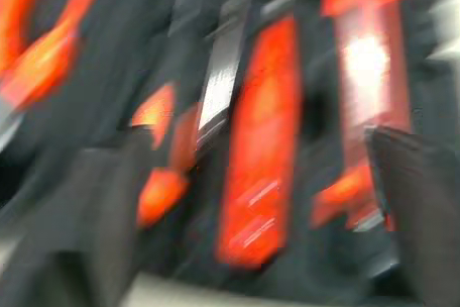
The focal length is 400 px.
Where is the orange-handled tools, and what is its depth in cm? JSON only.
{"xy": [259, 137], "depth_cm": 15.2}
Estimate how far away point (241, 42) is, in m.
0.175
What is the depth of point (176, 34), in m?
0.173
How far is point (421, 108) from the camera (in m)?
0.164
